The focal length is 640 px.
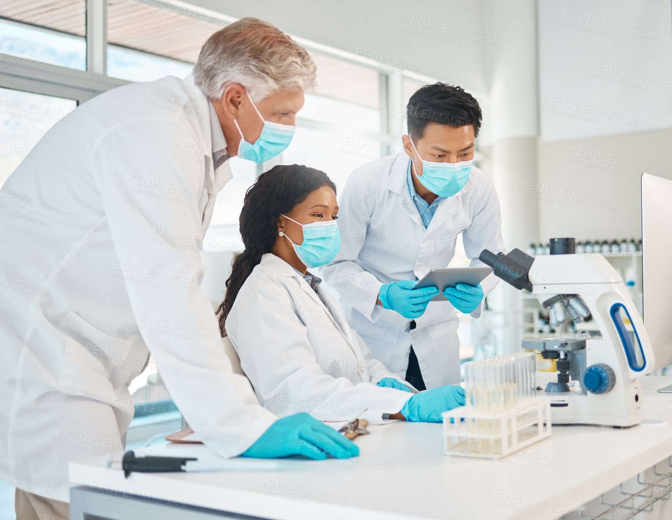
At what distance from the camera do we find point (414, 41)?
5.68m

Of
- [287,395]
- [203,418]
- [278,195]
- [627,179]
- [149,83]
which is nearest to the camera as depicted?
[203,418]

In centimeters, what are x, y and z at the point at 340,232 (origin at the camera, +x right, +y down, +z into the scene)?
(1, -9, 204)

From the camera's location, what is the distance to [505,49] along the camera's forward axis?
6.60 m

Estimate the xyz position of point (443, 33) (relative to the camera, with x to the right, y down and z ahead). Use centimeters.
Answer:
(102, -216, 607)

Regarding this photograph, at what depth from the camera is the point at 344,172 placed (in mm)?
5457

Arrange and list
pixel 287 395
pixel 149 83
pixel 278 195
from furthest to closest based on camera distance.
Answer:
pixel 278 195 → pixel 287 395 → pixel 149 83

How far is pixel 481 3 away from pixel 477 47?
484mm

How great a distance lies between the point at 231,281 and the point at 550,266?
0.91 metres

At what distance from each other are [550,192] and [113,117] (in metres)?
6.10

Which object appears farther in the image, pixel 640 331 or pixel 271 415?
pixel 640 331

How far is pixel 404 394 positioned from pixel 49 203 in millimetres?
811

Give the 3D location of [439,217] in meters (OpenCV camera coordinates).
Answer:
(0.34, -0.14, 2.10)

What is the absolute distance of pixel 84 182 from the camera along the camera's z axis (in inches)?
44.4

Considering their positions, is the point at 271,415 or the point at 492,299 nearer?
the point at 271,415

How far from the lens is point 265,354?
57.4 inches

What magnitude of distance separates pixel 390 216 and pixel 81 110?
113 centimetres

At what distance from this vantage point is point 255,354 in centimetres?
147

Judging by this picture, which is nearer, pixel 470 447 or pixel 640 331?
pixel 470 447

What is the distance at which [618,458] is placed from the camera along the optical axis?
40.8 inches

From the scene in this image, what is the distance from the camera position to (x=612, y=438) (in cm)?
119

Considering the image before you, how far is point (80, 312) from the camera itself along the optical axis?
115 centimetres

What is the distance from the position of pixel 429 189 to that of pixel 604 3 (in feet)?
17.3
